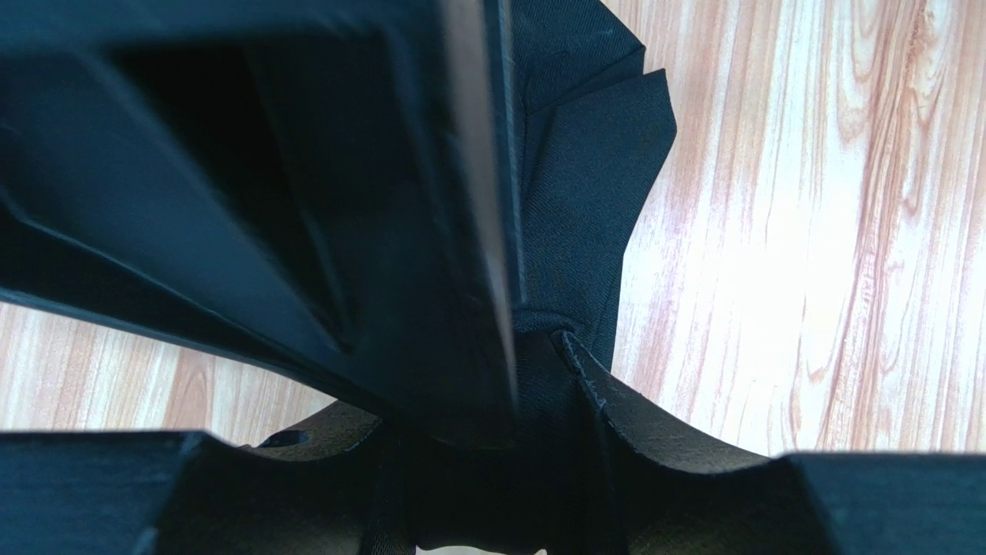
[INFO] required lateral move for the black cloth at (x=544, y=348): Right.
